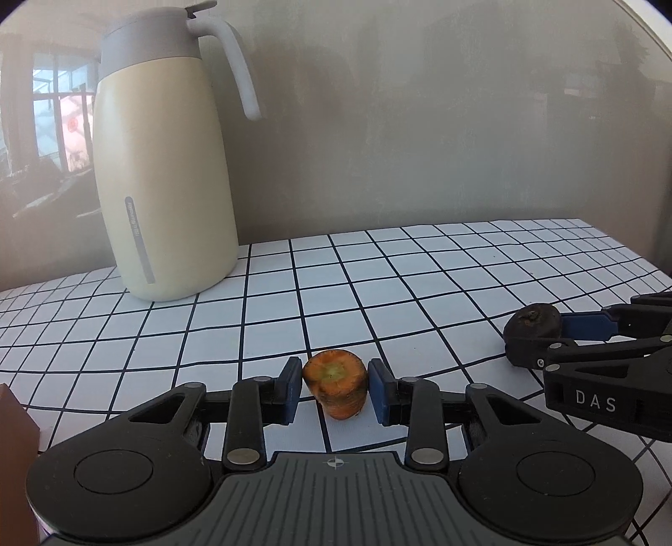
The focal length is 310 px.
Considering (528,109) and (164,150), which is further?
(528,109)

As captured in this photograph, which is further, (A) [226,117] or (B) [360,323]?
(A) [226,117]

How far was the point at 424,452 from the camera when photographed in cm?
6.3

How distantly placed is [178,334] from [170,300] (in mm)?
53

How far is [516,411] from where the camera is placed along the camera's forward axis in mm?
75

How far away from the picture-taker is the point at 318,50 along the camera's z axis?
0.937 ft

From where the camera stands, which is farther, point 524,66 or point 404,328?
point 524,66

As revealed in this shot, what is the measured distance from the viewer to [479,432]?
0.071 meters

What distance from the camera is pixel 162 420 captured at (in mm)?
76

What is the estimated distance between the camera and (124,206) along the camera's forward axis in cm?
20.7

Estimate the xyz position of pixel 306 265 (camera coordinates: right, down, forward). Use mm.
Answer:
(-29, -24, 310)

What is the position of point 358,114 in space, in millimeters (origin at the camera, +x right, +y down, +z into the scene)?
(26, -210, 334)

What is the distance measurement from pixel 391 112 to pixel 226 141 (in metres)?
0.201

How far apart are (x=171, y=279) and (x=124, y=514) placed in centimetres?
24.2

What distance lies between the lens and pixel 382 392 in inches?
4.22

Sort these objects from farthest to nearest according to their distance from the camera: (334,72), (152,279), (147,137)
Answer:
(334,72) > (152,279) > (147,137)

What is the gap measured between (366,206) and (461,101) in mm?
200

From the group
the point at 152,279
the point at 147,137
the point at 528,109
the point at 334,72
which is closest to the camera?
the point at 147,137

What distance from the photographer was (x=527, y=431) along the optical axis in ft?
0.203

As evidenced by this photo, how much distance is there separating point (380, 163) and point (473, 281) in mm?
192

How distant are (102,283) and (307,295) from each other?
0.253 meters

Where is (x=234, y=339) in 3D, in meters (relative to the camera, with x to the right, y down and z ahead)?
(-0.074, 0.035, 0.219)

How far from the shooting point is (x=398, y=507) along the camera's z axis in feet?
0.152
